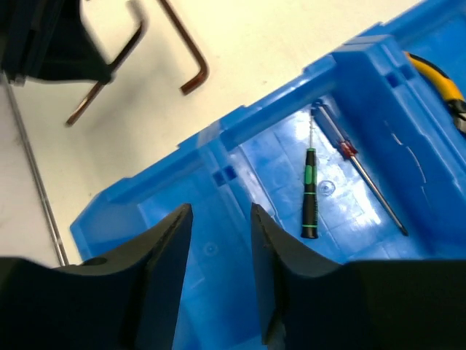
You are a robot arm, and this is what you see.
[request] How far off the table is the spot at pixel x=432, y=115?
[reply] 4.3 inches.
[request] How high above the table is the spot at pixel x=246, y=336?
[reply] 0.0 inches.
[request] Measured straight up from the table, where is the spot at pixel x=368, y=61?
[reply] 4.1 inches.
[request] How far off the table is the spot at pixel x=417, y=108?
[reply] 4.3 inches.
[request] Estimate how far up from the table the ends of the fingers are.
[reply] 7.4 inches.
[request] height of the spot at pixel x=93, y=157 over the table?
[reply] 0.0 inches.
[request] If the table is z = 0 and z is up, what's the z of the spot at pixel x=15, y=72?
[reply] 6.5 inches.
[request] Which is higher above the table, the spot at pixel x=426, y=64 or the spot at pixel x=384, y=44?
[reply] The spot at pixel x=384, y=44.
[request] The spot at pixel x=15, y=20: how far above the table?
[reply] 7.3 inches.
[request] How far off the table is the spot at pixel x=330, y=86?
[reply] 0.7 inches.
